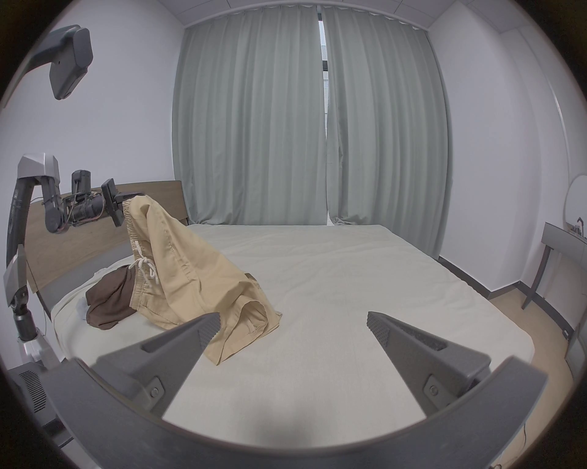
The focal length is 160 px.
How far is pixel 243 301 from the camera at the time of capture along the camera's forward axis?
1.181 feet

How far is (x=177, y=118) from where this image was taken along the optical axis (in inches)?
44.95

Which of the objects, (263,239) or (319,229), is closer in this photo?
(263,239)

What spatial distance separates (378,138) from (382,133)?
66mm

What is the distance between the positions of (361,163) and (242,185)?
110.0 cm

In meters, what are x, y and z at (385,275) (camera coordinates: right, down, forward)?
(0.398, 0.177, 0.619)

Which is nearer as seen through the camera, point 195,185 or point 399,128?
point 399,128

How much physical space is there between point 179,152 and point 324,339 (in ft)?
6.118

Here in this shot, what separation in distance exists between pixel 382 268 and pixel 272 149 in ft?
4.044

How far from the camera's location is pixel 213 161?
131.8 cm

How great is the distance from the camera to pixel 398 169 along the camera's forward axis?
1.229 meters

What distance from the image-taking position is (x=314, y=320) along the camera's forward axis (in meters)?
0.417

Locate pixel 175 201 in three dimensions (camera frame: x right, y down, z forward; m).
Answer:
(-1.143, -0.331, 1.306)

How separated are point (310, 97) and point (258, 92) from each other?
466mm

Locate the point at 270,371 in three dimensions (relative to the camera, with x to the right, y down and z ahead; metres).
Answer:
(-0.049, 0.296, 0.276)

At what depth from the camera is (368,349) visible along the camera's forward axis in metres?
0.310

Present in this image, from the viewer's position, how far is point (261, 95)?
1.120 meters

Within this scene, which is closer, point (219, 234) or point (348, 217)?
point (219, 234)

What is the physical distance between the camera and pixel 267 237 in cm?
113.0

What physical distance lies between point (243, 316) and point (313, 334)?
0.656 ft

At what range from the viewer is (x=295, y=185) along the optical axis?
4.509 feet
